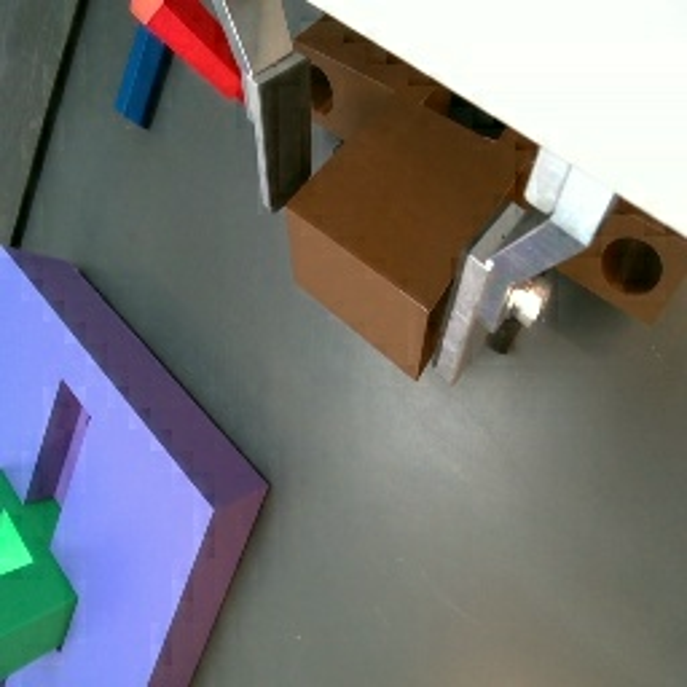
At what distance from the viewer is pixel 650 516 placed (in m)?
0.179

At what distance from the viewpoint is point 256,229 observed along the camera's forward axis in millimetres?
270

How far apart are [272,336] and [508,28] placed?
210 millimetres

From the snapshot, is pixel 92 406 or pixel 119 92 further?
pixel 119 92

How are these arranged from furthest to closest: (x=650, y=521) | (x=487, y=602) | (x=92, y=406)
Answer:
1. (x=92, y=406)
2. (x=487, y=602)
3. (x=650, y=521)

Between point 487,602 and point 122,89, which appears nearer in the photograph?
point 487,602

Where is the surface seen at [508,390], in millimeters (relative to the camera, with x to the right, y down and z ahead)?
(84, 16, 205)

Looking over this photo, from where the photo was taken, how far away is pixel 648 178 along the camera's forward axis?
0.062 meters

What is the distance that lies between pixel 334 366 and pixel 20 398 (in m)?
0.217

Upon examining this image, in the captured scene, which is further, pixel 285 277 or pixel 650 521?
pixel 285 277

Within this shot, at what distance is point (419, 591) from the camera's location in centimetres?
21.9

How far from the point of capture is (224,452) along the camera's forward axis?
254mm

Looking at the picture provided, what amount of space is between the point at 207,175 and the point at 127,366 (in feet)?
0.361

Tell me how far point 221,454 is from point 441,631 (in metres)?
0.142

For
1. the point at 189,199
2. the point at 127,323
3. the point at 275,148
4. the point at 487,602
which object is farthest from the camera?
the point at 127,323

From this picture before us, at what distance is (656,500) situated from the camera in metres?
0.178

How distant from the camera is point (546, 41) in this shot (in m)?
0.064

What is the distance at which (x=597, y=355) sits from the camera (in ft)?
0.621

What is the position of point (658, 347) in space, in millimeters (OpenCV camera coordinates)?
(140, 0, 180)

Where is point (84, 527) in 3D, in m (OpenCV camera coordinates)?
(-0.151, 0.082, 0.251)

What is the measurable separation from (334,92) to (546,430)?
0.159m

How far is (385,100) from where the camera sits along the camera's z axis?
0.184 metres

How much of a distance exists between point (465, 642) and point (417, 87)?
20.1 cm
